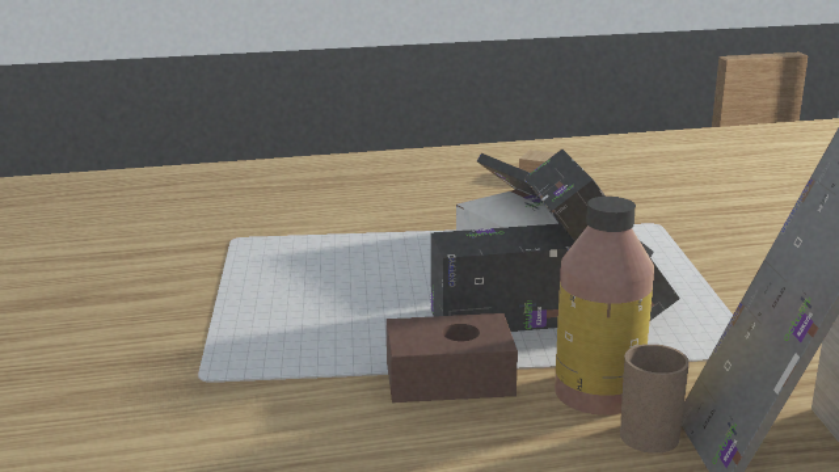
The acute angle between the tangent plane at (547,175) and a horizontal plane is 37°.
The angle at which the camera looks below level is 22°.
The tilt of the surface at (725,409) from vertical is 23°.
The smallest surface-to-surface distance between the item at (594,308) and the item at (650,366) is 1.1 cm.
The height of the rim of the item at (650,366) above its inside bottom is 5.0 cm.
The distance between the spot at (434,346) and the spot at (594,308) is 11.1 cm.
